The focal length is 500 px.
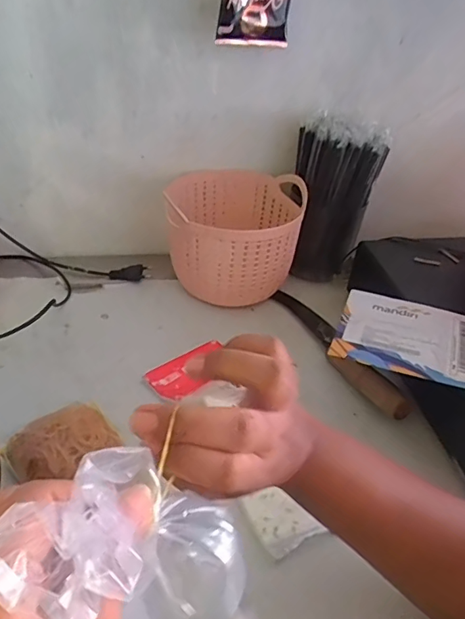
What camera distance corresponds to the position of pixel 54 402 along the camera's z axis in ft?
1.744

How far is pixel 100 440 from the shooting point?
0.451 meters

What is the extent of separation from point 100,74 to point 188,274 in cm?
26.2

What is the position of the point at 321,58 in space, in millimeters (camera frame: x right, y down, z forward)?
(117, -330, 654)

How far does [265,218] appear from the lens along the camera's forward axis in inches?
28.63

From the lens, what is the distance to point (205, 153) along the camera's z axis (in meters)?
0.683

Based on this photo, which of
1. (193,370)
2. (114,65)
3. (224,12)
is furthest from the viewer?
(114,65)

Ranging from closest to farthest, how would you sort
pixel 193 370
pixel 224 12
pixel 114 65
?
pixel 193 370
pixel 224 12
pixel 114 65

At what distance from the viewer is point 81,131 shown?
2.103 feet

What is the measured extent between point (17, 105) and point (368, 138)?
43.0 centimetres

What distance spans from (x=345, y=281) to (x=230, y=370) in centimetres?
48.9

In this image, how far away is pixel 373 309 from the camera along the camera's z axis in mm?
539

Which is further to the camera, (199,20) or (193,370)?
(199,20)

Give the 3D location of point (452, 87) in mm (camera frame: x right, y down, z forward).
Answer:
(297, -300, 671)

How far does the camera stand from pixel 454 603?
329mm

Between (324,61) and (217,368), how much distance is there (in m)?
0.553

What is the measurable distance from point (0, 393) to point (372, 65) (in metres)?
0.594

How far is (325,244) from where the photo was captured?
67.8 centimetres

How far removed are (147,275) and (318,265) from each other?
0.789 feet

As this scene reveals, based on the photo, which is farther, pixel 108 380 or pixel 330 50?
pixel 330 50

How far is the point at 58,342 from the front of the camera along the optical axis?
1.942ft

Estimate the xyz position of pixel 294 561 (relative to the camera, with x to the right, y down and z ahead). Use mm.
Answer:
(50, 204, 401)

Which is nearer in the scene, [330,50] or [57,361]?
[57,361]
